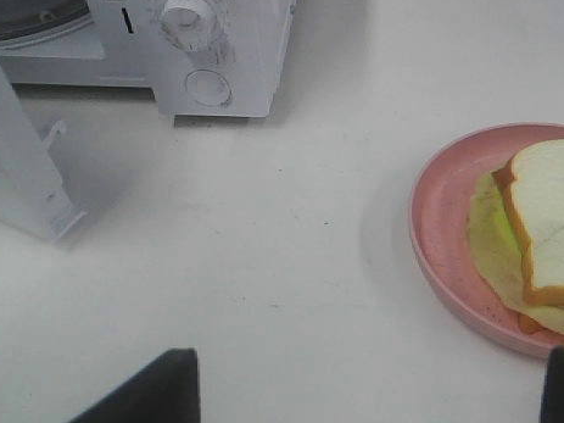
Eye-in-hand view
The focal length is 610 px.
How far from the tips of my gripper is the salmon-pink round plate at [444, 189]? Answer in cm. Answer: 36.1
